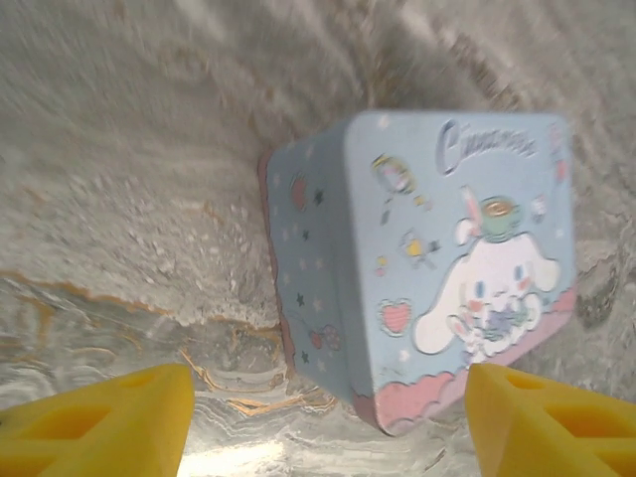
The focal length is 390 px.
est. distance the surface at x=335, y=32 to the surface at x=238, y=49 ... 65mm.
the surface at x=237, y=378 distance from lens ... 195mm.
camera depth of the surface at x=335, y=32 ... 223mm.
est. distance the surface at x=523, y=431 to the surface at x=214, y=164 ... 160mm.
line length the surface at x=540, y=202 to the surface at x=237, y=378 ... 190mm.
